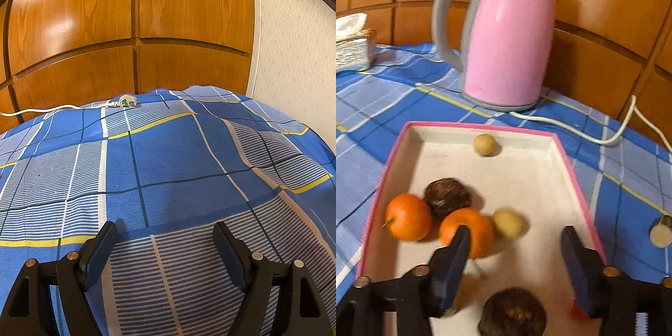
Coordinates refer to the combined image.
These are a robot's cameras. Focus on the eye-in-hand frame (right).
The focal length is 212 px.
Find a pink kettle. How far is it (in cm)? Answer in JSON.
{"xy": [507, 38], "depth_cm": 24.5}
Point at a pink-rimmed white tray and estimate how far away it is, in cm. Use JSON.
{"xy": [407, 144], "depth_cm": 21.5}
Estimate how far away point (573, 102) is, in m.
0.410
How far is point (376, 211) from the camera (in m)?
0.143
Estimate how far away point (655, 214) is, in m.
0.256
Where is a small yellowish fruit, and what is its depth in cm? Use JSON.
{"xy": [508, 222], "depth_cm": 17.1}
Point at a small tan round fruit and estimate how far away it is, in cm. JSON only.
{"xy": [485, 145], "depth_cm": 23.6}
